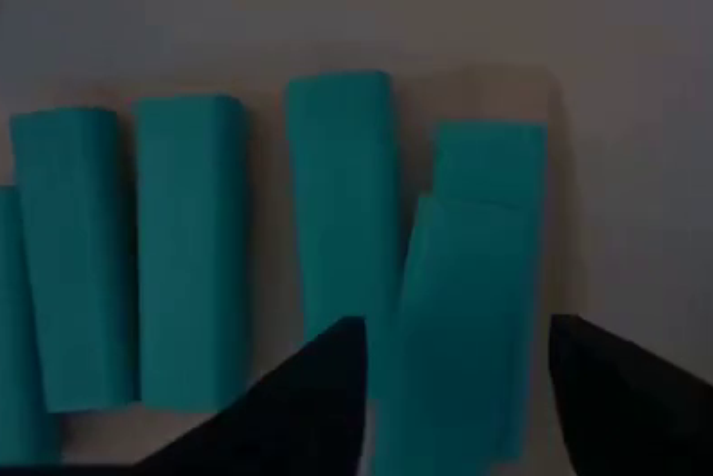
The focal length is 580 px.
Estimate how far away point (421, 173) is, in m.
0.143
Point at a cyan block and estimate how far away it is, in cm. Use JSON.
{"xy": [448, 358], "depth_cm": 12.2}
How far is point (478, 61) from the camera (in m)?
0.141
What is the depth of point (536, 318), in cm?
14.2
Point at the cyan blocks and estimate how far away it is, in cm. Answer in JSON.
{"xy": [189, 252], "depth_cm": 13.6}
